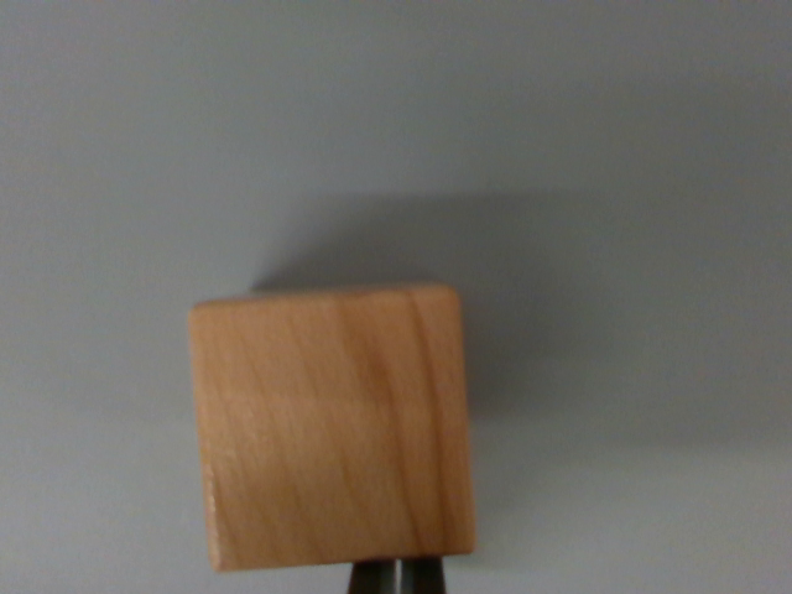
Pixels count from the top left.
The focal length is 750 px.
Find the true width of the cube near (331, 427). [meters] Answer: 0.043m
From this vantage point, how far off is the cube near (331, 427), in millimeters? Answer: 121mm
